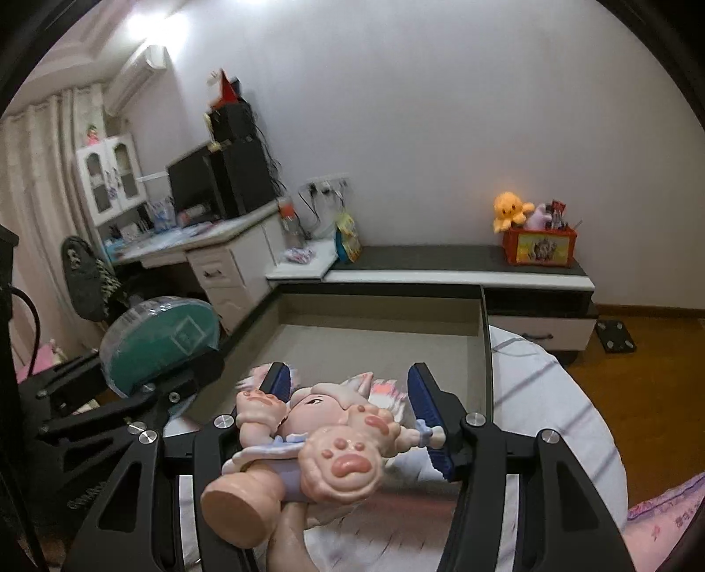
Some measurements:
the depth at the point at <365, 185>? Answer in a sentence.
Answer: Measured from the camera, the point at <365, 185> is 122.5 centimeters away.
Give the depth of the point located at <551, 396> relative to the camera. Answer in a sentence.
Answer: Looking through the camera, the point located at <551, 396> is about 19.2 centimeters away.
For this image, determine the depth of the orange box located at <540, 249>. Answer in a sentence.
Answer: Relative to the camera, the orange box located at <540, 249> sits at a depth of 89.1 centimeters.
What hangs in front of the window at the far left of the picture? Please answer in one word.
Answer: Curtain
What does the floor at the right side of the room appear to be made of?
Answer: The floor appears to be made of wood.
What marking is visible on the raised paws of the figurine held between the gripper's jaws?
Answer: Pink paw pads
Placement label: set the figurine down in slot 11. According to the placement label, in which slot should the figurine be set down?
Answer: Slot 11
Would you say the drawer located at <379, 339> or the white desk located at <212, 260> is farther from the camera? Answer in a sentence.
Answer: Depth comparison of the drawer located at <379, 339> and the white desk located at <212, 260>: the farther is the white desk.
